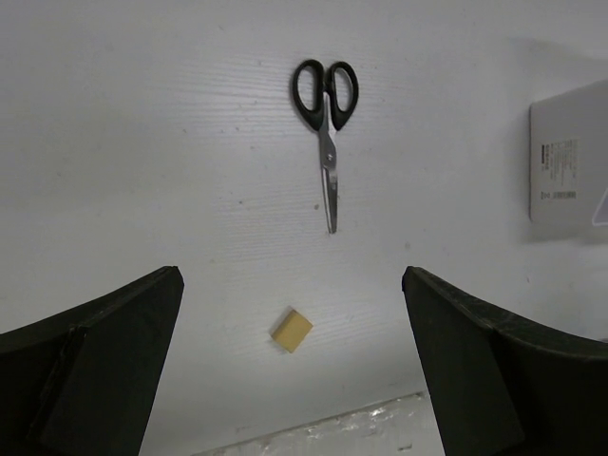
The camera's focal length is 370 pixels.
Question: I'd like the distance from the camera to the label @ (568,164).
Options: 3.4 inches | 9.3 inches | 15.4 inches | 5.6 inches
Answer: 15.4 inches

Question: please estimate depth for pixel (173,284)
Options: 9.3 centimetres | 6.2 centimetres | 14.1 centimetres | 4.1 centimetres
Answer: 14.1 centimetres

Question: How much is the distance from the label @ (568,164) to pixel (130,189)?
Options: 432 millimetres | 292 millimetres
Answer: 432 millimetres

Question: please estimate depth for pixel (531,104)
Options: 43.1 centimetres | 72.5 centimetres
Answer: 43.1 centimetres

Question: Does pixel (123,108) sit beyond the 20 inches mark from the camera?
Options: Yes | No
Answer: No

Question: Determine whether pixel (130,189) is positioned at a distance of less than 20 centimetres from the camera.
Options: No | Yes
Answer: No

